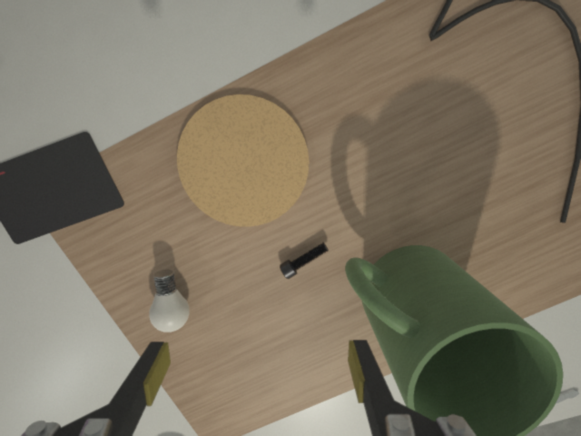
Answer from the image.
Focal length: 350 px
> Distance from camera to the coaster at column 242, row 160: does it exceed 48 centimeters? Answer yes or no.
No
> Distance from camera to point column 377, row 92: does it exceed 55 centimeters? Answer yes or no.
No
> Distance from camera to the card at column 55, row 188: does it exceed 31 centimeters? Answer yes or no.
No
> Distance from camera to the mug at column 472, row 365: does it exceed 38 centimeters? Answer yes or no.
No
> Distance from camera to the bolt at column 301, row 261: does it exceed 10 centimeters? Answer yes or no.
Yes
